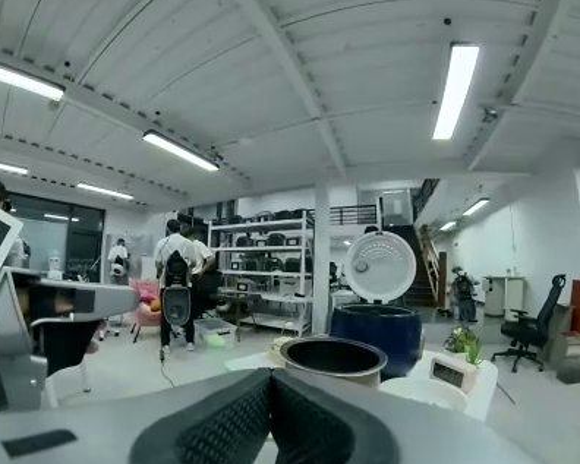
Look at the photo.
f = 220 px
Question: Is the surface at (x=305, y=270) at a shallower depth than the inner pot at pixel (x=333, y=360)?
a: No
b: Yes
Answer: a: No

Question: The surface at (x=322, y=223) — depth?
a: 12 ft
b: 4 ft
c: 7 ft
Answer: a: 12 ft

Question: Work out how far the surface at (x=469, y=313) is from the camera's viewpoint.
a: 10 ft
b: 3 ft
c: 4 ft
d: 7 ft
Answer: a: 10 ft

Question: distance camera the surface at (x=229, y=265)
a: 9 ft
b: 5 ft
c: 14 ft
d: 3 ft
Answer: c: 14 ft

Question: Distance of the surface at (x=227, y=155) from the lens?
a: 11 ft
b: 5 ft
c: 3 ft
d: 1 ft
Answer: a: 11 ft

Question: In this picture, how far from the camera is the surface at (x=153, y=287)?
a: 3 ft
b: 9 ft
c: 6 ft
d: 2 ft
Answer: b: 9 ft

